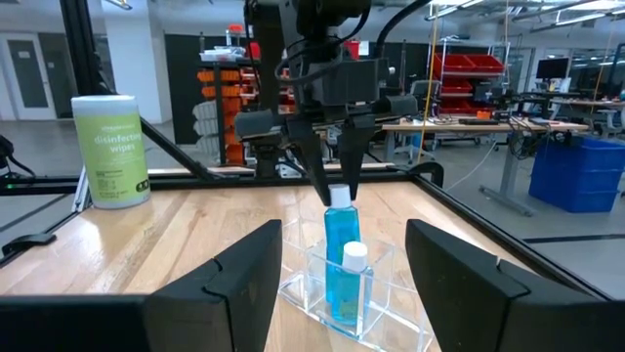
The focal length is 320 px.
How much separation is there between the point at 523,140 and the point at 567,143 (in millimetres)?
327

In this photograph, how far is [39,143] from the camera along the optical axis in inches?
161.57

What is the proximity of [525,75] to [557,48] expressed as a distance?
65.5cm

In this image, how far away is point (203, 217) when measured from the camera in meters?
0.583

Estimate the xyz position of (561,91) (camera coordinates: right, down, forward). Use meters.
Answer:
(3.780, -1.323, 4.802)

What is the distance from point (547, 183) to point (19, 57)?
7.381 metres

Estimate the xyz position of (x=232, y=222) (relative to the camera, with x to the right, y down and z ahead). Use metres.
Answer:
(-0.146, 0.080, 0.566)

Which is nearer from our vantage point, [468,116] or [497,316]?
[497,316]

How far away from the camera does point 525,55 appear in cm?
533.8

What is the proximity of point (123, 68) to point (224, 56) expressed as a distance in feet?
12.817

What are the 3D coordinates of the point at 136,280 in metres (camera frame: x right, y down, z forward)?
(-0.225, 0.129, 0.396)

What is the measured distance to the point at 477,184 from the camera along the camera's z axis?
135.78 inches

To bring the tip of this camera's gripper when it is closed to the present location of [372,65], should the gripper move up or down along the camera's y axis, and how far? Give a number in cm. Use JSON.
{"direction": "up", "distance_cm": 10.7}

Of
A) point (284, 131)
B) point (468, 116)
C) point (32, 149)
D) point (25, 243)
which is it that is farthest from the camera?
point (32, 149)

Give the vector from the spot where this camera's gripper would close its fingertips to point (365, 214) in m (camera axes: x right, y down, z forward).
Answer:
(0.088, 0.052, 0.497)

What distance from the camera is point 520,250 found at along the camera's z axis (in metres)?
0.456

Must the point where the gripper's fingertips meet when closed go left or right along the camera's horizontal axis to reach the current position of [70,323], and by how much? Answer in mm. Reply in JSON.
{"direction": "left", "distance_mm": 38}

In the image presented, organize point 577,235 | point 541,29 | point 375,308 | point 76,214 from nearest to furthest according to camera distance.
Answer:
point 375,308
point 76,214
point 577,235
point 541,29

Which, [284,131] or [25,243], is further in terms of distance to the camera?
[25,243]

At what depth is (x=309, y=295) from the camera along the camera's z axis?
0.373 m

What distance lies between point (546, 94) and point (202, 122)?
490.0 centimetres

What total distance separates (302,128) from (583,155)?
3.226 meters

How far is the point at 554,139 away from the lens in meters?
2.819

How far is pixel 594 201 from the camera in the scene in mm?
2765

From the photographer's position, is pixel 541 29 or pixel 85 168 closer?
pixel 85 168

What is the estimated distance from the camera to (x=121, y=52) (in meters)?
5.218

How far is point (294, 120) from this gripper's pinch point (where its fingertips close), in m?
0.199
